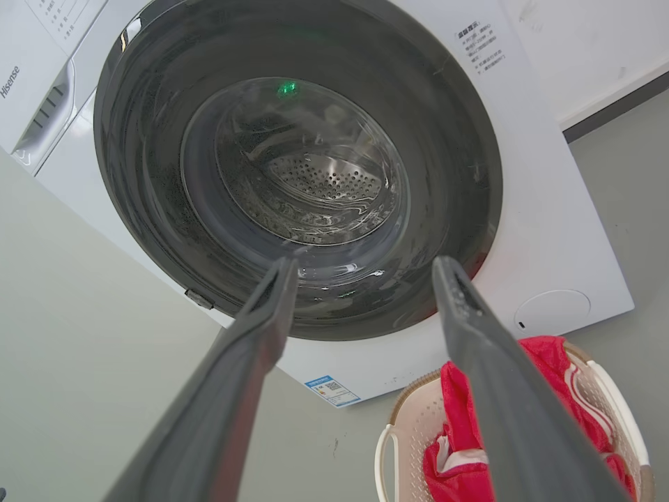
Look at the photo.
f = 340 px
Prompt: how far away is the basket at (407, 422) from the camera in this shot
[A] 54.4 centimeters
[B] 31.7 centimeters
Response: [A] 54.4 centimeters

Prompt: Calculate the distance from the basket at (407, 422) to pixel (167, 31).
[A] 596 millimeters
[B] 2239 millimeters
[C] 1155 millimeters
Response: [A] 596 millimeters

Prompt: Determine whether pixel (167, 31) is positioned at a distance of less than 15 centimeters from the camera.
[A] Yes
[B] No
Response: [B] No

